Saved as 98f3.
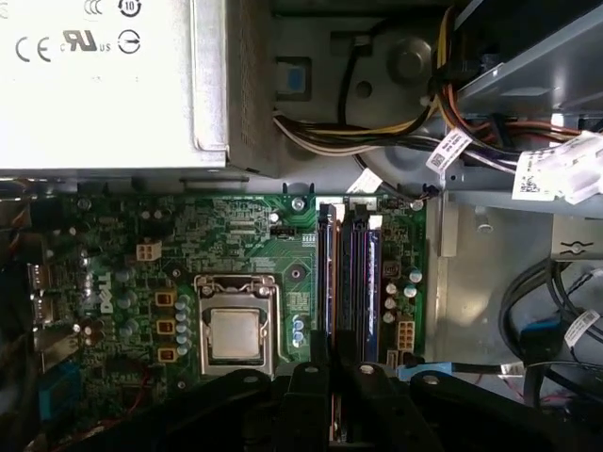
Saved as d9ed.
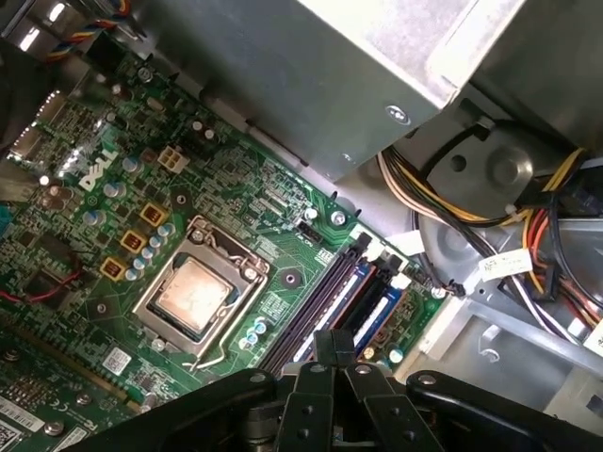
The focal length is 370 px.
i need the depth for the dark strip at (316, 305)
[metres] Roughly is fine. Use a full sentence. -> Looking through the camera, the dark strip at (316, 305) is about 0.20 m away.
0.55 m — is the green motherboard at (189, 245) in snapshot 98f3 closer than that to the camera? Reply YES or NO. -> YES
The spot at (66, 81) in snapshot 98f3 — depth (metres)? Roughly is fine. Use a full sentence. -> The spot at (66, 81) in snapshot 98f3 sits 0.08 m from the camera.
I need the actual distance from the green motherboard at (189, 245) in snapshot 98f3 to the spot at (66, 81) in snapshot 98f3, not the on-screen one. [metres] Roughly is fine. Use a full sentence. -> The 3D distance between the green motherboard at (189, 245) in snapshot 98f3 and the spot at (66, 81) in snapshot 98f3 comes to 0.16 m.
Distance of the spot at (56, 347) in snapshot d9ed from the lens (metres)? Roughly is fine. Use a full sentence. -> Looking through the camera, the spot at (56, 347) in snapshot d9ed is about 0.20 m away.
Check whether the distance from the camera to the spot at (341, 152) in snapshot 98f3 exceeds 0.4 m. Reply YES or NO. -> NO
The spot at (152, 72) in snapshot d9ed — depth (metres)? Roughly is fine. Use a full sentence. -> The distance between the lens and the spot at (152, 72) in snapshot d9ed is 0.20 m.
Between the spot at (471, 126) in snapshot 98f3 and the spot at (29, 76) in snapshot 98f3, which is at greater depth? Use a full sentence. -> In terms of distance to the camera, between the spot at (471, 126) in snapshot 98f3 and the spot at (29, 76) in snapshot 98f3 the larger belongs to the spot at (471, 126) in snapshot 98f3.
